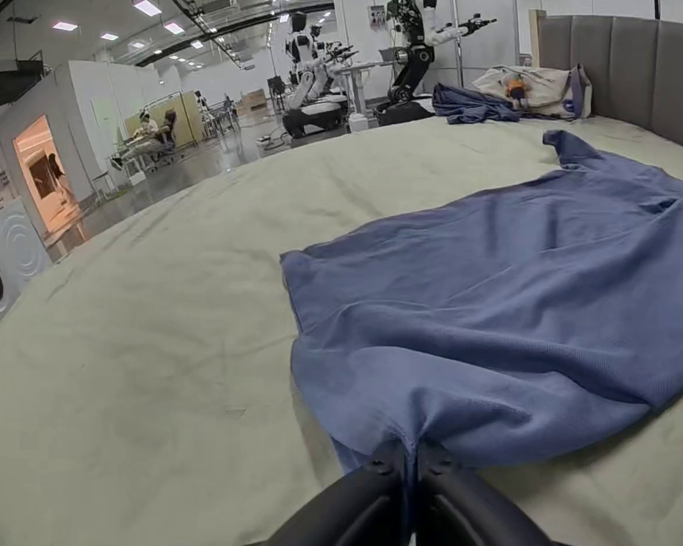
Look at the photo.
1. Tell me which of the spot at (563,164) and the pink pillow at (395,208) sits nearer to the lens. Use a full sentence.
I'd need a view that shows the pink pillow, and this one doesn't.
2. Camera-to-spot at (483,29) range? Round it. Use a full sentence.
From the lens, the spot at (483,29) is about 91 in away.
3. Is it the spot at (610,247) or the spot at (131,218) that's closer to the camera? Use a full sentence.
Comparing the spot at (610,247) with the spot at (131,218), the nearer to the camera is the spot at (610,247).
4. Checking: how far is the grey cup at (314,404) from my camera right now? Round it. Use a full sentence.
I can't answer that: there isn't a grey cup in the photo.
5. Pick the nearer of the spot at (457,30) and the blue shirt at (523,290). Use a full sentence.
Comparing how far the spot at (457,30) and the blue shirt at (523,290) are from the camera, the nearer is the blue shirt at (523,290).
